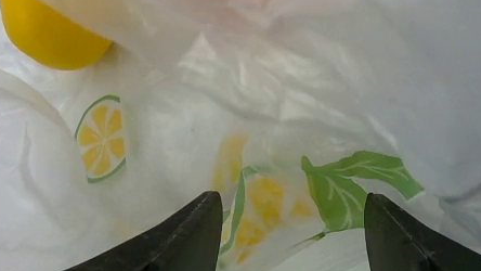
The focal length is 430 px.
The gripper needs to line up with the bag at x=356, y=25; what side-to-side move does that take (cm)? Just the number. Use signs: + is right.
+3.3
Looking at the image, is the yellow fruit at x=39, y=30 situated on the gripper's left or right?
left
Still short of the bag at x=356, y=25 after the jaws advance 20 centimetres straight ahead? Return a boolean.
False
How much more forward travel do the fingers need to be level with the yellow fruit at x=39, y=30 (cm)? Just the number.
13.6
